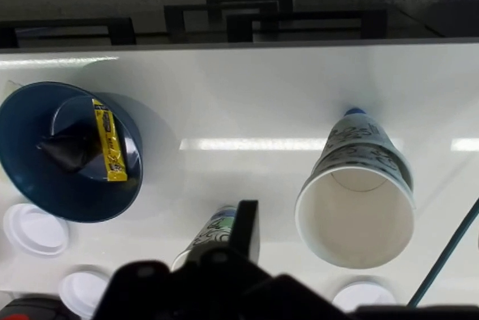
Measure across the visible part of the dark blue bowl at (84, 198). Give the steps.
Actual span ~ 15.6 cm
Edges: (52, 214), (84, 90)
Apparent span = sqrt((84 - 52)**2 + (214 - 90)**2) = 128 px
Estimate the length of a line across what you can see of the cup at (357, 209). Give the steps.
Actual span ~ 11.1 cm
Edges: (330, 263), (392, 144)
Apparent span = sqrt((392 - 330)**2 + (263 - 144)**2) = 134 px
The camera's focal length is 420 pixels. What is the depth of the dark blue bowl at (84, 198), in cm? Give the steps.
Distance from the camera = focal length * actual span / apparent span = 420 * 15.6 / 128 = 51.2 cm
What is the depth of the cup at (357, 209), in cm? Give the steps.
Distance from the camera = focal length * actual span / apparent span = 420 * 11.1 / 134 = 34.8 cm
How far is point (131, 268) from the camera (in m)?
0.108
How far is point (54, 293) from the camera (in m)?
0.654
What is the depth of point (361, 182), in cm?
41.1
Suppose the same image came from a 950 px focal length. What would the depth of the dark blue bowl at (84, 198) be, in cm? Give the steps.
Distance from the camera = focal length * actual span / apparent span = 950 * 15.6 / 128 = 115.8 cm
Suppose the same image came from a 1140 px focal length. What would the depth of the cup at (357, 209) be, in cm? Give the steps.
Distance from the camera = focal length * actual span / apparent span = 1140 * 11.1 / 134 = 94.4 cm
